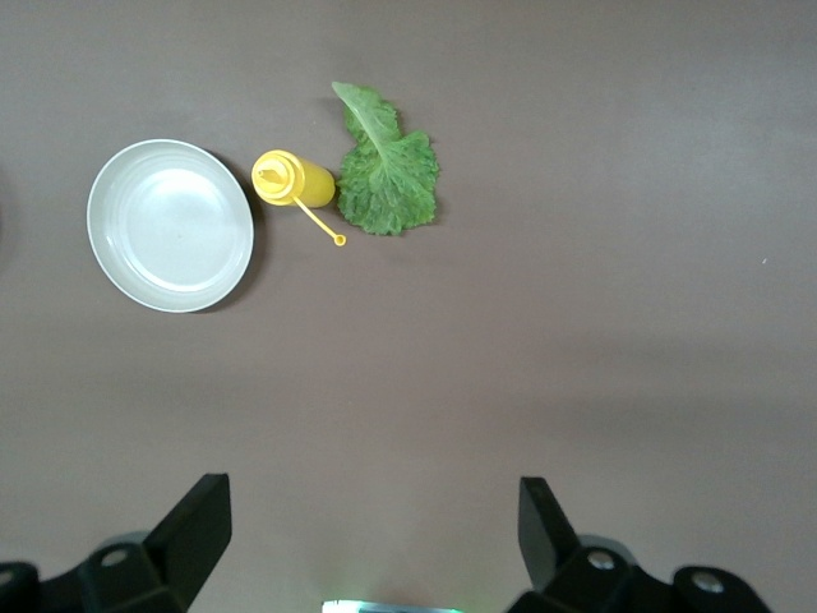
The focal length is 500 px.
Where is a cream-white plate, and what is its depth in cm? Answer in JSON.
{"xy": [169, 210], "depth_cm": 58.3}
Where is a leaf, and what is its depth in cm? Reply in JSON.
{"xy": [389, 173], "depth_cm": 54.5}
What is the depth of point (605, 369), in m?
0.593
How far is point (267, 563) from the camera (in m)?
0.679
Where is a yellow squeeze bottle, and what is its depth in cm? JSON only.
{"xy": [287, 179], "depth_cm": 42.6}
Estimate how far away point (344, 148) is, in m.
0.563
